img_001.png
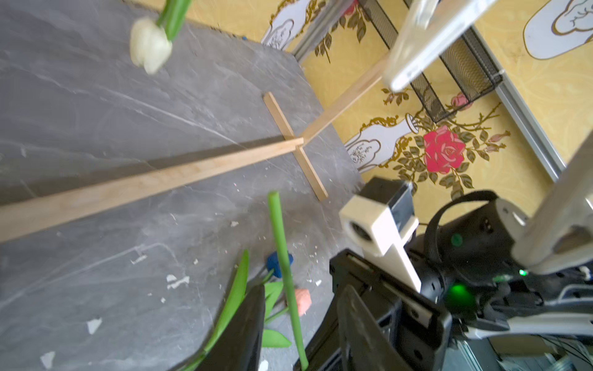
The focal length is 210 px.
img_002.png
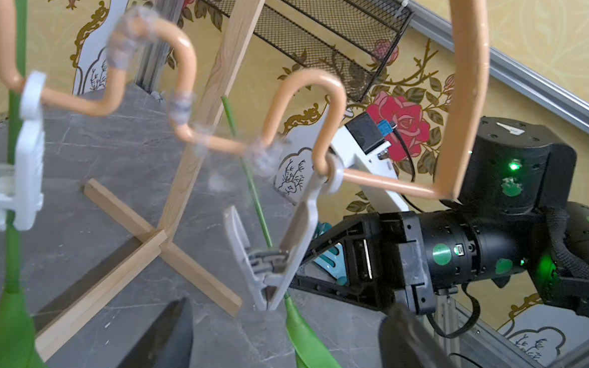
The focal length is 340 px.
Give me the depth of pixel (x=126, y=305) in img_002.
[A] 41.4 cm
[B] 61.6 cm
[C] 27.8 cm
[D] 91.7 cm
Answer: A
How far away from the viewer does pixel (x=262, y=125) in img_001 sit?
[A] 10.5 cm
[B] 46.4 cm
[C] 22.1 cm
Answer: B
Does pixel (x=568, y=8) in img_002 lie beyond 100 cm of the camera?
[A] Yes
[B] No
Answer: B
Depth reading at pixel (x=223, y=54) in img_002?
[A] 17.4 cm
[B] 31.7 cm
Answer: B
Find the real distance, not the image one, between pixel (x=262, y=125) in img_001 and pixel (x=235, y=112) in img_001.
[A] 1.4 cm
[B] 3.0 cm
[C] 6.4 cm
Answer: C
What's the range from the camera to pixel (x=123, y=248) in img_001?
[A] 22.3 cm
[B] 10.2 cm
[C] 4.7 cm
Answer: A
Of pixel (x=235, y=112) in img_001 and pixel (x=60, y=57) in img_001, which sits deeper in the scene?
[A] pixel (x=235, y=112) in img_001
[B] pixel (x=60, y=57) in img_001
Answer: A
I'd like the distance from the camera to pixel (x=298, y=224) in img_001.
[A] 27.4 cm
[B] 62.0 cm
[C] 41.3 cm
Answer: C
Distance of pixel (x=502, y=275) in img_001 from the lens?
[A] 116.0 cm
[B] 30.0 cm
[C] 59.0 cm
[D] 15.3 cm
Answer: D
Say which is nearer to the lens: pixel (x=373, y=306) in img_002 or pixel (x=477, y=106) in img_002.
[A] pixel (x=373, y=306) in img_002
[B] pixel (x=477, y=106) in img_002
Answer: B
